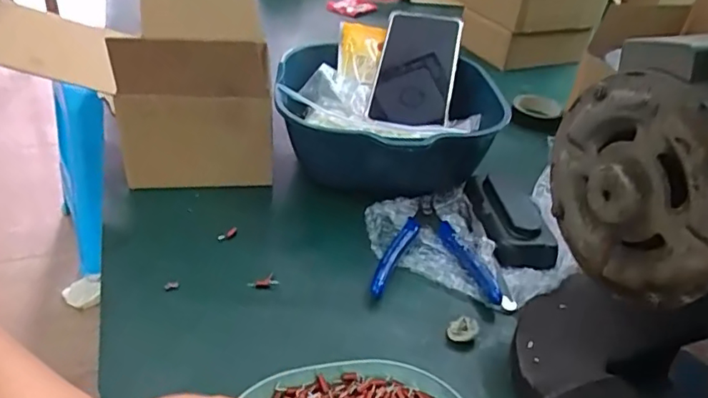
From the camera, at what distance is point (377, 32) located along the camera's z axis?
59.9 cm

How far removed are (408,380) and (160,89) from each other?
0.293 metres

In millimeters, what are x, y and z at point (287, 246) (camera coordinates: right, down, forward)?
(-51, 37, 443)

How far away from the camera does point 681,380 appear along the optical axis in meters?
0.224

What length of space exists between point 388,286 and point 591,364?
142 millimetres

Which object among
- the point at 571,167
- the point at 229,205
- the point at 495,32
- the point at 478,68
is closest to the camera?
the point at 571,167

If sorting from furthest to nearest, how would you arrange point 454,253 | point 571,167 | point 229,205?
1. point 229,205
2. point 454,253
3. point 571,167

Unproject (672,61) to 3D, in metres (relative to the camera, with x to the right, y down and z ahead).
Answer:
(0.151, -0.065, 0.272)

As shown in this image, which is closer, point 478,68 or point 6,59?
point 6,59

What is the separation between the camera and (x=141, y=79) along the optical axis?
17.29 inches

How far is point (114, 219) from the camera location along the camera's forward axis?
17.99 inches

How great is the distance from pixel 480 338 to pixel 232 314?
0.166 meters

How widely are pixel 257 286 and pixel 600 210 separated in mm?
224

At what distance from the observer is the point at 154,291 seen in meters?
0.392

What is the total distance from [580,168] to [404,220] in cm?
15.7

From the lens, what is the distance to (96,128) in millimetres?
1193

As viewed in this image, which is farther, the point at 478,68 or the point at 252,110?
the point at 478,68

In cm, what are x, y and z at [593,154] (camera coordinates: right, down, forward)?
(13.8, -2.6, 32.9)

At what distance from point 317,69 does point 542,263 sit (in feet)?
0.909

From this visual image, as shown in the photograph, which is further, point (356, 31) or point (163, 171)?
point (356, 31)

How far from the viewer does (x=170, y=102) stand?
461mm

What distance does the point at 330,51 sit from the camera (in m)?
0.599

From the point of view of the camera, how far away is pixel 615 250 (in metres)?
0.327
